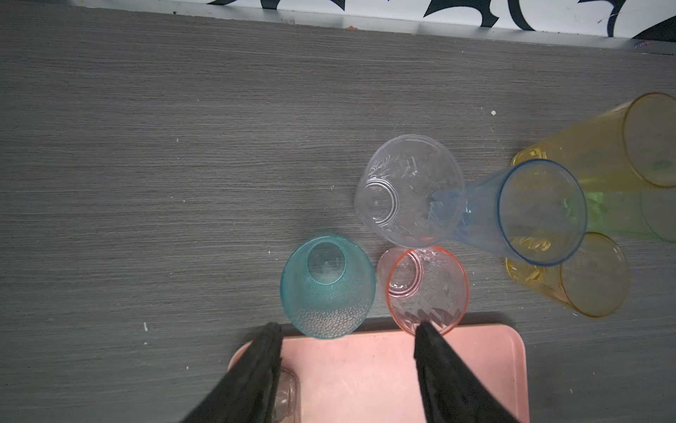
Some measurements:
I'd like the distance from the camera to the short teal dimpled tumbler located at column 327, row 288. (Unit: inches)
Close to 7.8 in.
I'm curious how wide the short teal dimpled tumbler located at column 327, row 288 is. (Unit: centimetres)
My estimate is 7.9 cm.
